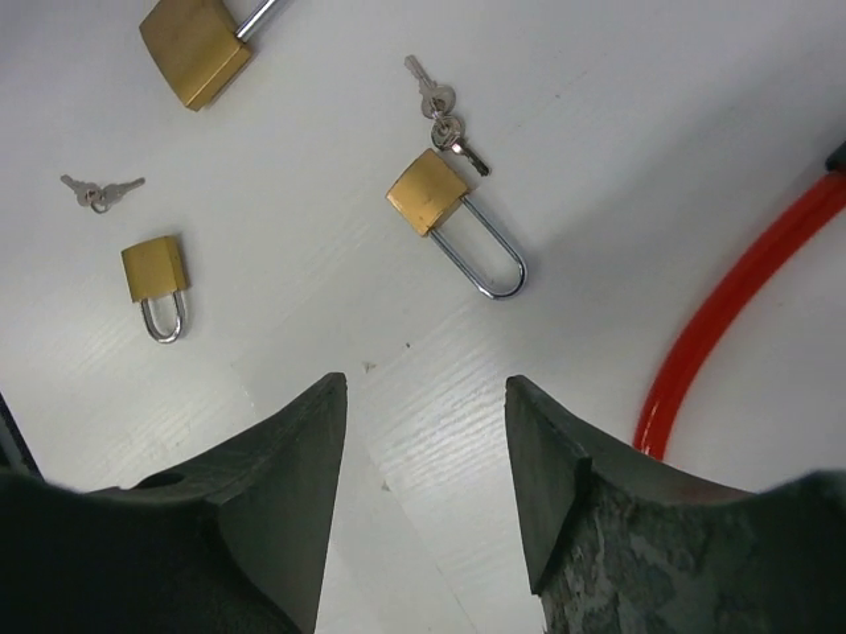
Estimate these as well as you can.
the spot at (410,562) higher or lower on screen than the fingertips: Lower.
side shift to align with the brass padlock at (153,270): 15 centimetres to the left.
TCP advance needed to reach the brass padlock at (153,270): 12 centimetres.
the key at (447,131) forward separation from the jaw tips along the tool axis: 13 centimetres.
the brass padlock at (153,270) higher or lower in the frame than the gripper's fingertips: Higher.
